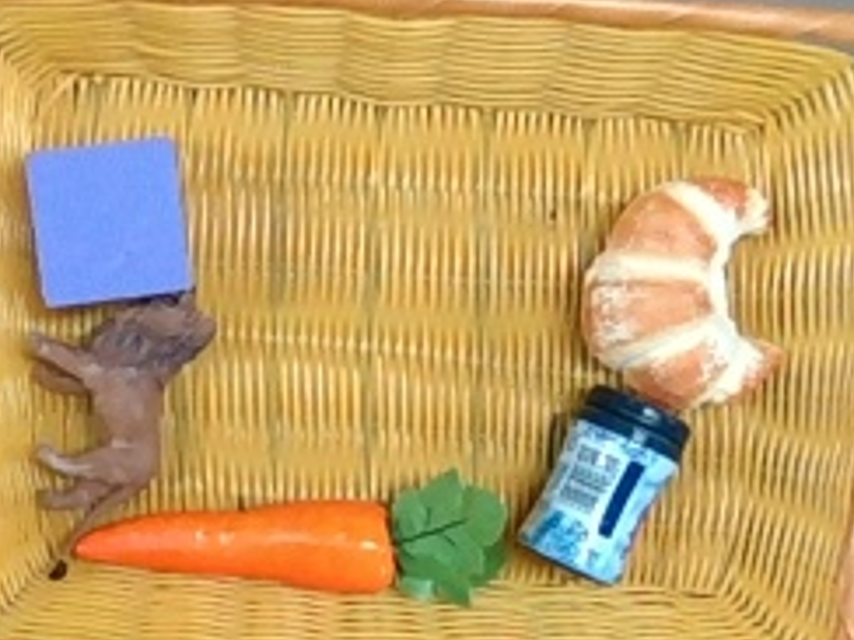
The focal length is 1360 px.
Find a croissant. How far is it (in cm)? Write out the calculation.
Pixel: (659, 309)
Endpoints: (668, 182), (688, 408)
Apparent span = sqrt((688 - 668)**2 + (408 - 182)**2) = 227 px
True span ~ 9.7 cm
Distance from the camera = focal length * true span / apparent span = 1360 * 9.7 / 227 = 58.1 cm
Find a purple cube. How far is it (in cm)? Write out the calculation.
Pixel: (106, 197)
Endpoints: (100, 143), (118, 300)
Apparent span = sqrt((118 - 100)**2 + (300 - 143)**2) = 158 px
True span ~ 6.2 cm
Distance from the camera = focal length * true span / apparent span = 1360 * 6.2 / 158 = 53.4 cm
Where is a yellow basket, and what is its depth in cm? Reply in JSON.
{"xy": [411, 155], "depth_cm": 60.0}
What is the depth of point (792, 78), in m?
0.560
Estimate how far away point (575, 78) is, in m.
0.570
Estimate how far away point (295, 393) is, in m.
0.616
